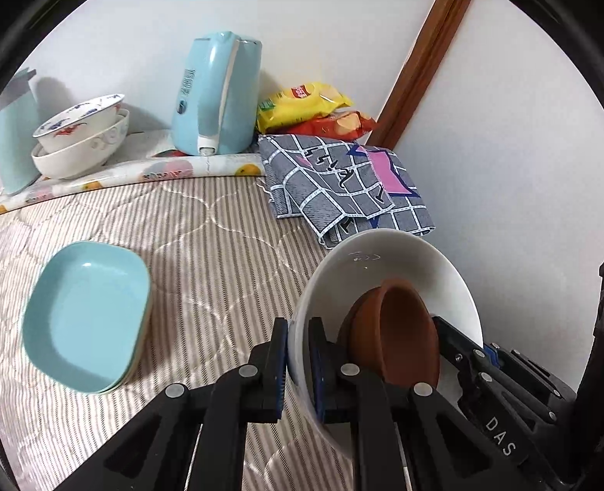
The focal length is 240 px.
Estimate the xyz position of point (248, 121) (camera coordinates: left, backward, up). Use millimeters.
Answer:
(85, -343, 203)

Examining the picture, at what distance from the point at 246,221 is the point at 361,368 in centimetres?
25.2

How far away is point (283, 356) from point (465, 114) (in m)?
0.562

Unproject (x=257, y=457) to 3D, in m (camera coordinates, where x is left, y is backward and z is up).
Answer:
(0.037, -0.138, -0.178)

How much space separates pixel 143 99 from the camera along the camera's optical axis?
32.7cm

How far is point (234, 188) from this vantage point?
1.074 feet

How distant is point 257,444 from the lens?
0.147m

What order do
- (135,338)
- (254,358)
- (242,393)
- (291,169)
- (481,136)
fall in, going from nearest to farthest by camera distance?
(242,393)
(254,358)
(135,338)
(291,169)
(481,136)

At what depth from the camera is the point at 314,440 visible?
162 mm

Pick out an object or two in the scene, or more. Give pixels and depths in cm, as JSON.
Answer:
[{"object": "small brown bowl", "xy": [397, 335], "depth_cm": 12.2}, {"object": "folded grey checked cloth", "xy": [339, 184], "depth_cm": 33.7}, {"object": "white bowl", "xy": [397, 266], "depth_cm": 14.3}, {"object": "light-blue kettle", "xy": [215, 96], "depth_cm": 22.7}]

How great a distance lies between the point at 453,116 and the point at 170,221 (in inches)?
22.81

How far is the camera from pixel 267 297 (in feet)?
0.788

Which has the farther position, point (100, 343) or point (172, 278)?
point (172, 278)

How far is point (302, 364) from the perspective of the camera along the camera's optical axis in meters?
0.081

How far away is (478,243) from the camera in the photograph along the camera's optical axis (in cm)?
38.9

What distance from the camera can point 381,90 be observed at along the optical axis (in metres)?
0.487

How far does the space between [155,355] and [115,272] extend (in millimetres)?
92

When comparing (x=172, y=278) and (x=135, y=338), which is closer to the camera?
(x=135, y=338)
